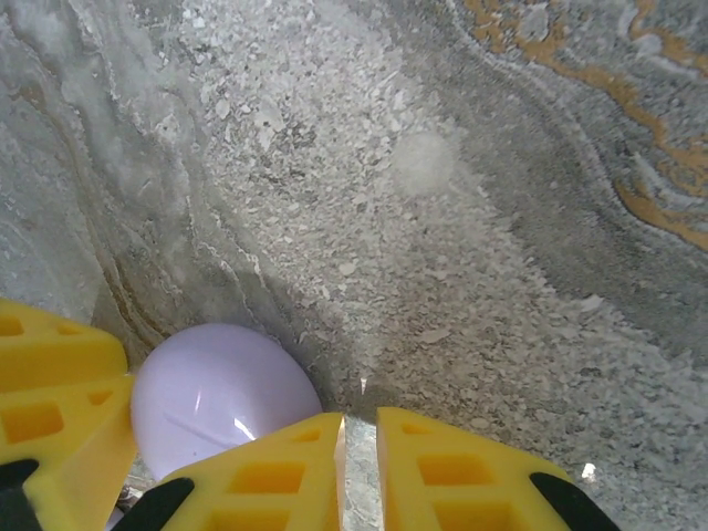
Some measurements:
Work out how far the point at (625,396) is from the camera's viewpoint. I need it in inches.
3.0 inches
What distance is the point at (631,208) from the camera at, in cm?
7.1 centimetres
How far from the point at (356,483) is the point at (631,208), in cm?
8.5 centimetres
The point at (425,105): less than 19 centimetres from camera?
yes
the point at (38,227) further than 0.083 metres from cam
yes
